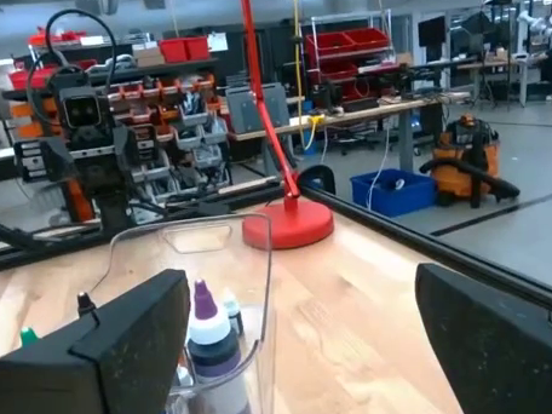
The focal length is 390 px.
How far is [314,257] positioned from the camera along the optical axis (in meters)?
0.537

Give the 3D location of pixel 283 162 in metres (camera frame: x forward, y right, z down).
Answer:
(0.616, 0.012, -0.069)

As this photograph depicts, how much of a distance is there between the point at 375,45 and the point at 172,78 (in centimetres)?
189.5

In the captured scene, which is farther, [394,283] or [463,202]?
[463,202]

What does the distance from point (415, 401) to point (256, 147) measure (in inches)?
96.10

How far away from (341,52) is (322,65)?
182mm

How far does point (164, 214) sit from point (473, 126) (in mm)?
2056

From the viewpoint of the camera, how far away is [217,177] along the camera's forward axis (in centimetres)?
198.2

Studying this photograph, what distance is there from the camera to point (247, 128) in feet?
6.572

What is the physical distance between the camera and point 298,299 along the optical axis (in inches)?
17.49

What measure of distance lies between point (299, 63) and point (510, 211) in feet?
5.308

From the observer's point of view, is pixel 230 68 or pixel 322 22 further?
pixel 322 22

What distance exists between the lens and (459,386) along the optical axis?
0.289 ft

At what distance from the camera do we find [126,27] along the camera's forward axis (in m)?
3.543

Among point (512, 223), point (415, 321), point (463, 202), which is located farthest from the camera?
point (463, 202)

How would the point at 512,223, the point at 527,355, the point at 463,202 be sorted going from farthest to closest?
the point at 463,202 → the point at 512,223 → the point at 527,355

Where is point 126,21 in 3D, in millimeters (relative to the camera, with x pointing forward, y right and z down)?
(3532, -1365, -1695)

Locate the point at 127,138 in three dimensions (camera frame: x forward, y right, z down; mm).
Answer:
(531, -203, -94)

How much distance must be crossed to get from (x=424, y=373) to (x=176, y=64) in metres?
1.901

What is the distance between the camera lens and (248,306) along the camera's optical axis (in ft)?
1.451

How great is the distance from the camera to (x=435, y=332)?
3.79 inches

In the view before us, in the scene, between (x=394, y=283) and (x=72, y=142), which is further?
(x=72, y=142)

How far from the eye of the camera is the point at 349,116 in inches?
86.43
